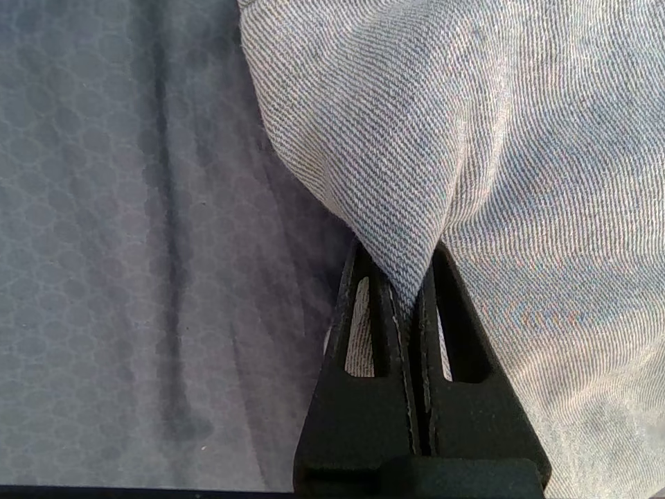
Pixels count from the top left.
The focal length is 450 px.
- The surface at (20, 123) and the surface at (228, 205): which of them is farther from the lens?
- the surface at (228, 205)
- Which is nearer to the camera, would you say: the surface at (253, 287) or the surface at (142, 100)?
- the surface at (142, 100)
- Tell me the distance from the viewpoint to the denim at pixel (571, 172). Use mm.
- 137 mm
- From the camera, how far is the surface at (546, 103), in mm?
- 137 mm
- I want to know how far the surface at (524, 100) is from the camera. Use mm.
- 136 mm
